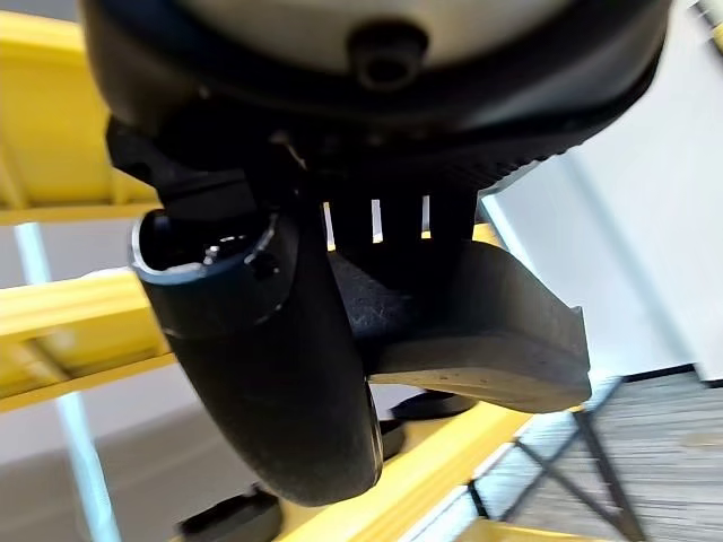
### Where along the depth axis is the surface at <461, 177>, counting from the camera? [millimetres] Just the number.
76

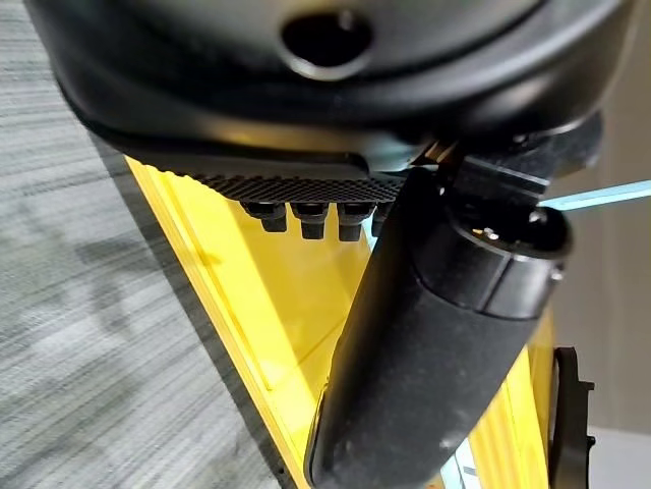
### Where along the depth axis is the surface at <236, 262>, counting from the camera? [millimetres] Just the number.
485

